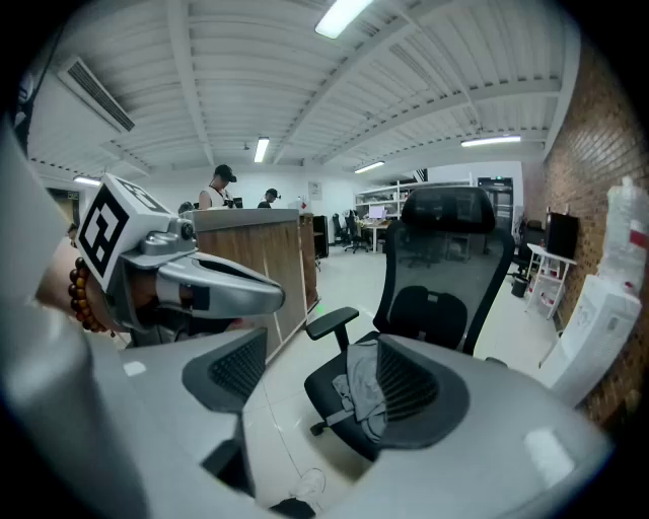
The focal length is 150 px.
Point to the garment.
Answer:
[361,385]

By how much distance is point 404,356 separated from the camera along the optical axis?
2.13 inches

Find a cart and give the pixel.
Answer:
(265,252)

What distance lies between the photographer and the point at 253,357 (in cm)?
7.0

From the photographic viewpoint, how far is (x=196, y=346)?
0.165ft

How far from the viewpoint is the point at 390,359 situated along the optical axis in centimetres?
6.0

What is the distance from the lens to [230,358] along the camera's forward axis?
5.4 cm

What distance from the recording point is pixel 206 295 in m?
0.073

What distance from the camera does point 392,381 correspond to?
0.056 m

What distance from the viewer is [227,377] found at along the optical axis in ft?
0.165
